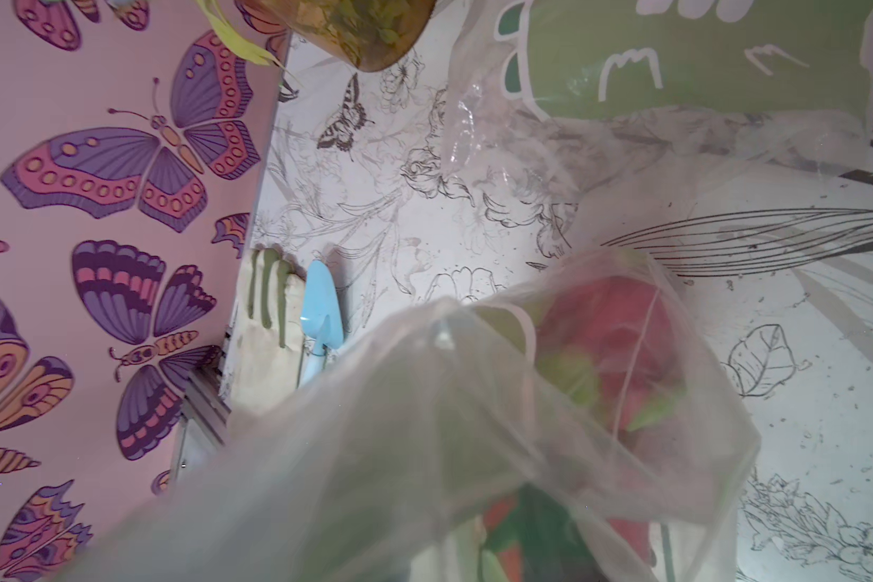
left/right shift for the glove near column 266, row 316: 9.9 inches to the left.
the glove near column 266, row 316 depth along approach from fingertips: 12.3 inches.
